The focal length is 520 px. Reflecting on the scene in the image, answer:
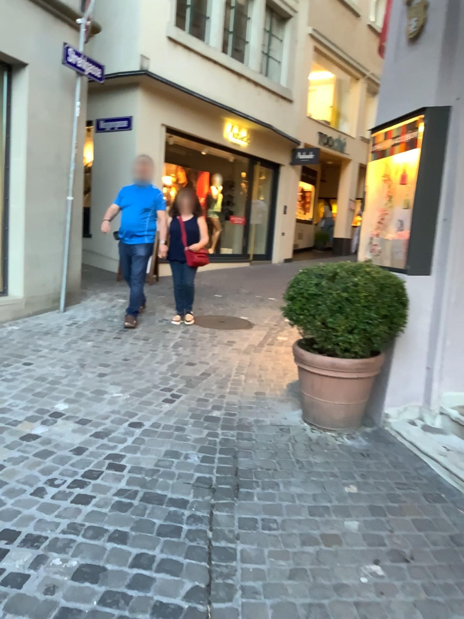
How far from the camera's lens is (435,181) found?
304cm

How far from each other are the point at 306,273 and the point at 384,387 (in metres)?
0.86

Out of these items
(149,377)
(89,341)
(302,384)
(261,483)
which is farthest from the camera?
(89,341)

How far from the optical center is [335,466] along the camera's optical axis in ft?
8.83

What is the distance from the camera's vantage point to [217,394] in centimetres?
363

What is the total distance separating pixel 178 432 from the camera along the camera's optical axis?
2967 millimetres

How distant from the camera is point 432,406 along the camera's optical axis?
3154 mm

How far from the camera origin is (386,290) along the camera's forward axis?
2.95m

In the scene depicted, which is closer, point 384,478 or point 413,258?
point 384,478

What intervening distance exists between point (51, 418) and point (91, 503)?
3.16 feet

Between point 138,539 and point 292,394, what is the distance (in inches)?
76.1

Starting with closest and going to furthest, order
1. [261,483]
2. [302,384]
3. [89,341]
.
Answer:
[261,483] → [302,384] → [89,341]

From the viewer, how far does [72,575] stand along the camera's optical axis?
1.76 metres

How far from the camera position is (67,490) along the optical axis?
2.27m

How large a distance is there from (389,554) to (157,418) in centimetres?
158

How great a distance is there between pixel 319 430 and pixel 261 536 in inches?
45.0

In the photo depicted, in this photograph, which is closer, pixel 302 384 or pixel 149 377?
pixel 302 384

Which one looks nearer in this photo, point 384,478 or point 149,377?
point 384,478

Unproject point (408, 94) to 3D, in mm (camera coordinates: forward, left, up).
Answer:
(3174, -1086, 1275)

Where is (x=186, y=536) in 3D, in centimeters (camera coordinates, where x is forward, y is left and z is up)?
(203, 18, -92)

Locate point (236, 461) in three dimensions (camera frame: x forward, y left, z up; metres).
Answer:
(2.67, -0.03, -0.82)

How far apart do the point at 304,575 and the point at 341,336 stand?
1323 millimetres

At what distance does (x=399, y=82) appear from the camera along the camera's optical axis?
327cm
